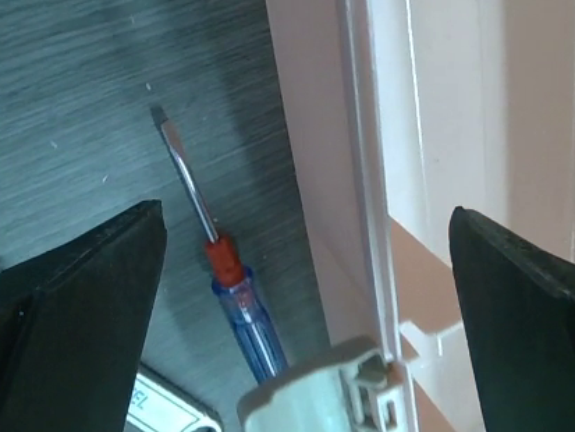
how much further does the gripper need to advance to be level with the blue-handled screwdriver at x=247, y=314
24 mm
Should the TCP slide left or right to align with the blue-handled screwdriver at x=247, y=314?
left
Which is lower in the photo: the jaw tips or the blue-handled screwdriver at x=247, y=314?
the blue-handled screwdriver at x=247, y=314
